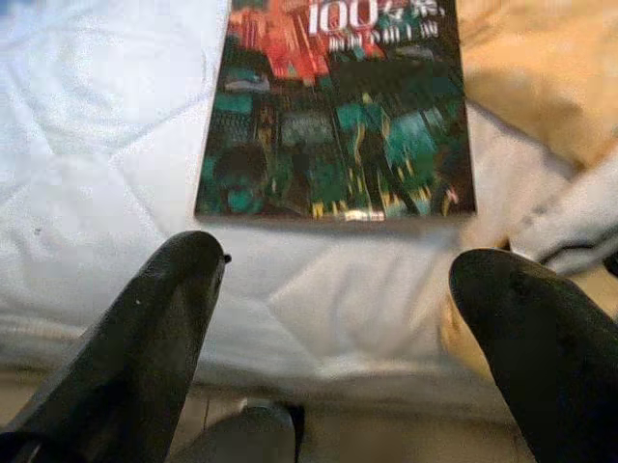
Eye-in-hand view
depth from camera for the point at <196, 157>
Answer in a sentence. The z-distance from the camera to the point at <196, 157> is 0.230 metres.
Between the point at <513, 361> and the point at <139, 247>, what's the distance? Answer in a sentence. The 3D distance between the point at <513, 361> and the point at <139, 247> comes to 0.206 metres.
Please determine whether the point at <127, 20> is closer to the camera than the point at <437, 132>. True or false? False
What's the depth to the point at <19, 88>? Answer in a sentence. The distance between the camera and the point at <19, 88> comes out to 0.251 metres.
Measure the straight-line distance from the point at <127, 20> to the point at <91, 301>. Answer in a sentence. The point at <91, 301> lies at a distance from the point at <127, 20> of about 0.191 metres.
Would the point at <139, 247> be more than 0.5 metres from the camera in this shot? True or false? False
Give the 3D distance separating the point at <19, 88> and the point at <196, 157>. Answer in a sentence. The vector from the point at <19, 88> to the point at <196, 157> has a length of 0.131 metres.
